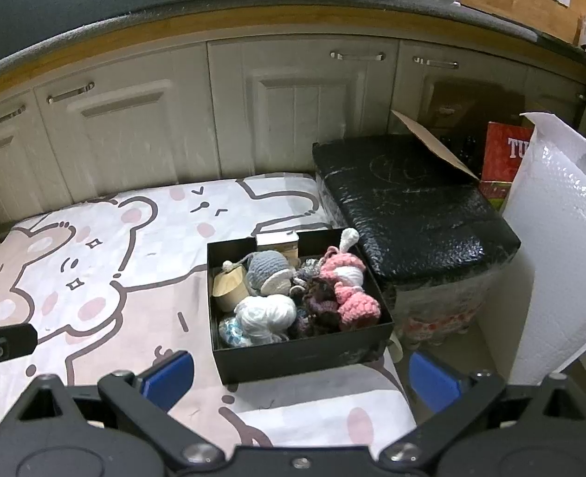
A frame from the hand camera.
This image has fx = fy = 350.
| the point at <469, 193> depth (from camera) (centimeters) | 51.2 |
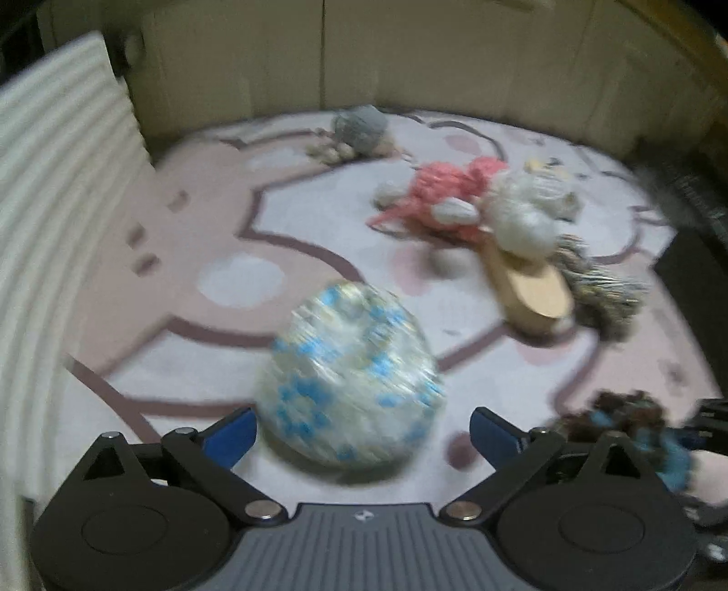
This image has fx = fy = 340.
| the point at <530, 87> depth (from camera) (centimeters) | 34.4 |
